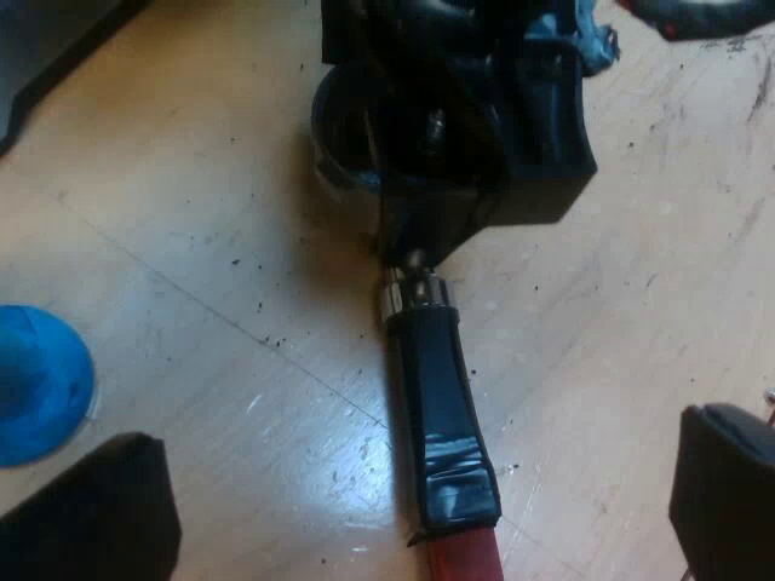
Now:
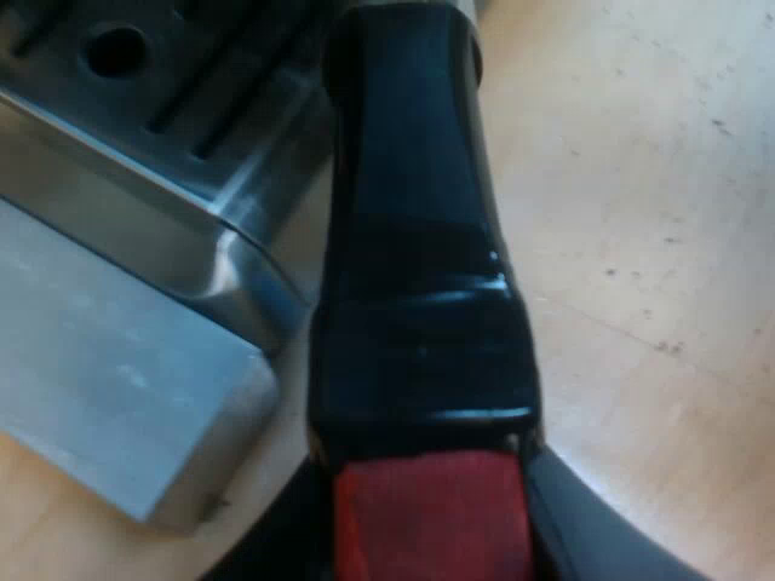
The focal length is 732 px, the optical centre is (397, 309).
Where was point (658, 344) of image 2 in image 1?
[258, 339]
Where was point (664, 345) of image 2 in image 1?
[264, 341]
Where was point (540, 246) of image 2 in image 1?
[166, 228]
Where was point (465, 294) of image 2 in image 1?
moved
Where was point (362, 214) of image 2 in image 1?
moved
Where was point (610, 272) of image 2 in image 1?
[230, 264]
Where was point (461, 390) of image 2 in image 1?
moved
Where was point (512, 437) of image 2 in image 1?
on the gripper
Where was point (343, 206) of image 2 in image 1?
moved
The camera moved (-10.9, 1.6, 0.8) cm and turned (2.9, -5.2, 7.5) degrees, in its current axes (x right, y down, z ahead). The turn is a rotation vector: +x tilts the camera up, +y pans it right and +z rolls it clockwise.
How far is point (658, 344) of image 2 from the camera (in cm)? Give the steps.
Match in image 1: (258, 339)
Lens distortion: small
Corrected for the turn = (258, 339) rotated by (-2.9, 5.2, -7.5) degrees = (333, 389)
Disparity in x = 333 - 658 = -325 px
Pixels from centre = 333 - 397 = -64 px
Depth = (focal length * move right - pixels from centre * move ahead) / disparity = (732 * (-10.9) - (-64) * 0.8) / (-325) = (-7978.8 - (-51.2)) / (-325) = -7927.6 / (-325) = 24.4 cm
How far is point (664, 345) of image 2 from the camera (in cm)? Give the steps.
Match in image 1: (264, 341)
Lens distortion: small
Corrected for the turn = (264, 341) rotated by (-2.9, 5.2, -7.5) degrees = (339, 390)
Disparity in x = 339 - 664 = -325 px
Pixels from centre = 339 - 397 = -58 px
Depth = (focal length * move right - pixels from centre * move ahead) / disparity = (732 * (-10.9) - (-58) * 0.8) / (-325) = (-7978.8 - (-46.4)) / (-325) = -7932.4 / (-325) = 24.4 cm
